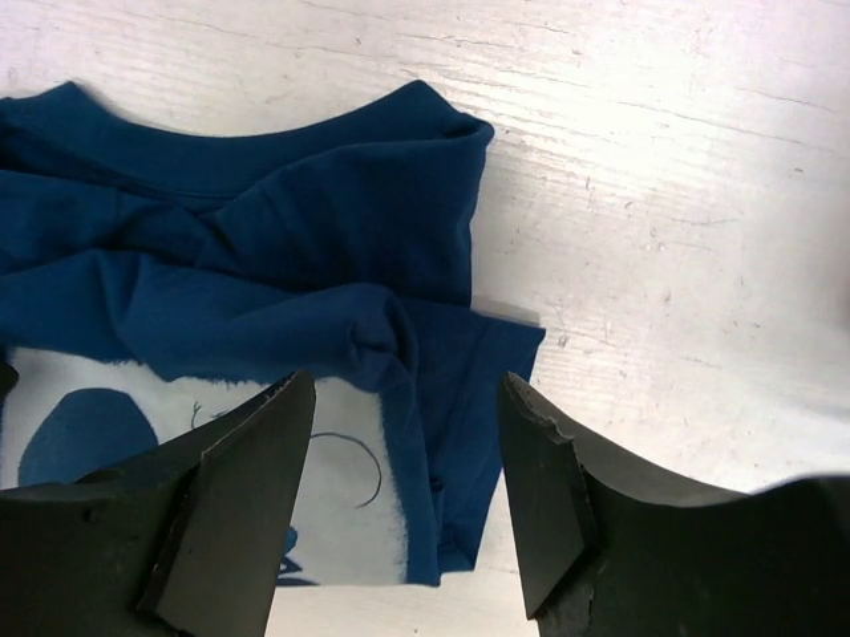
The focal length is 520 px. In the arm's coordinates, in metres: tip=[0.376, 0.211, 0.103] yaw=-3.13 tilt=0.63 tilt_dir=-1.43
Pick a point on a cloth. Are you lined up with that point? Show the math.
Cloth: at (181, 271)
Where the gripper would land if lowered straight down: (426, 320)
Offset right in the picture ~ -0.097 m
Offset up in the picture ~ 0.021 m
Picture right, in the arm's axes = (cos(yaw), sin(yaw)) = (cos(-3.13), sin(-3.13)) = (-1.000, -0.012)
Picture up, in the arm's axes = (-sin(yaw), cos(yaw)) = (0.012, -1.000)
Move = offset right * picture right + offset up * picture up = -0.097 * (-1.000, -0.012) + 0.021 * (0.012, -1.000) = (0.097, -0.020) m
Goal = tip + move = (0.376, 0.211) + (0.097, -0.020) = (0.473, 0.191) m
Distance to move = sqrt(0.097**2 + (-0.020)**2) = 0.099 m
Lined up (within 0.02 m)? 0.099 >= 0.02, so no
